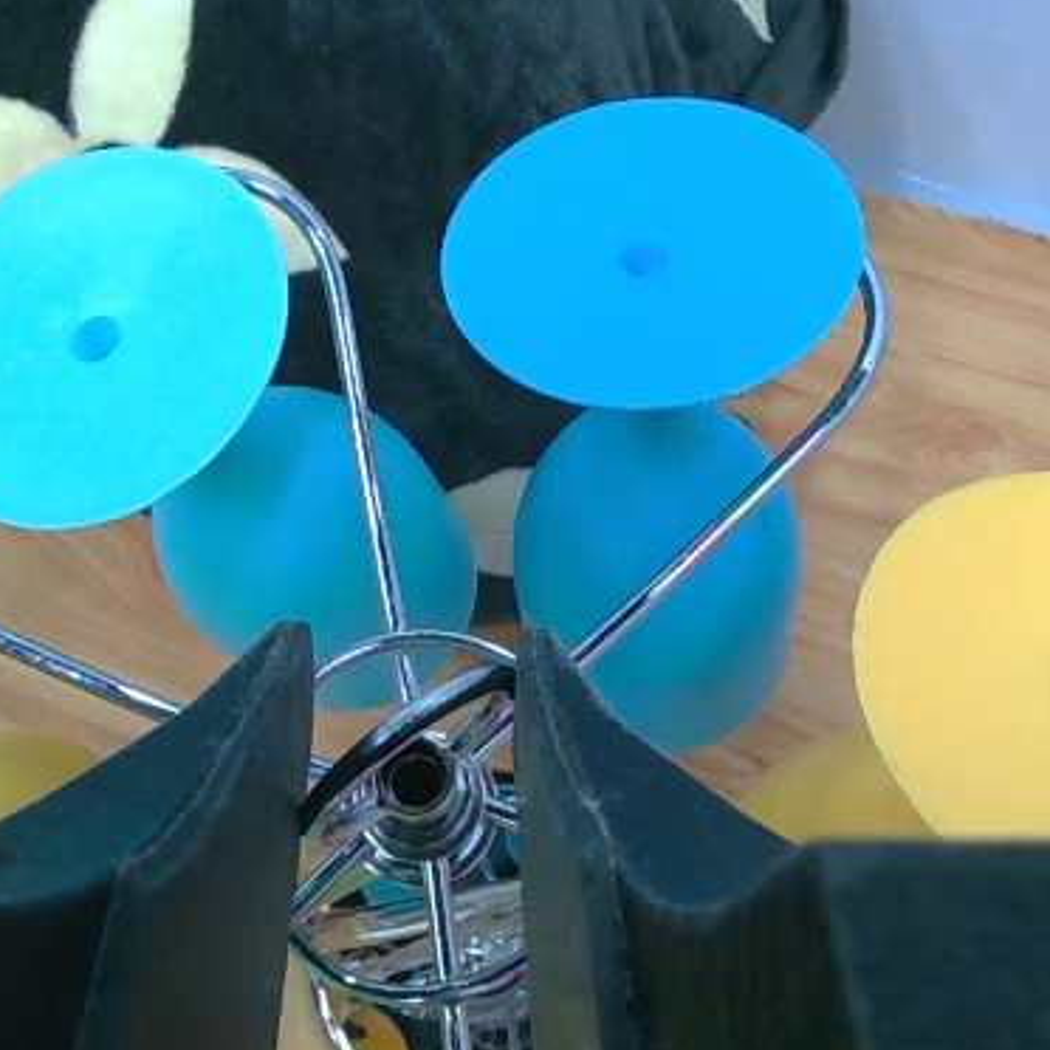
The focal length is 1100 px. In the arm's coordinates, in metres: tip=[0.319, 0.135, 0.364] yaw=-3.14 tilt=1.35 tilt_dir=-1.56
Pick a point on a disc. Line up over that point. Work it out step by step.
Disc: pixel (653, 252)
Going straight down, the gripper lands at: (487, 951)
Offset right in the picture ≈ 0.040 m
Offset up in the picture ≈ 0.083 m
Picture right, in the arm's axes = (cos(yaw), sin(yaw)) = (cos(-3.14), sin(-3.14)) = (-1.000, -0.002)
Picture up, in the arm's axes = (-sin(yaw), cos(yaw)) = (0.002, -1.000)
Move = offset right · picture right + offset up · picture up = 0.040 · (-1.000, -0.002) + 0.083 · (0.002, -1.000) = (-0.040, -0.083) m
New position = tip + move = (0.319, 0.135) + (-0.040, -0.083) = (0.279, 0.052) m
Length of the move = √((-0.040)² + (-0.083)²) = 0.092 m
Already lined up (within 0.02 m)? 0.092 ≥ 0.02, so no
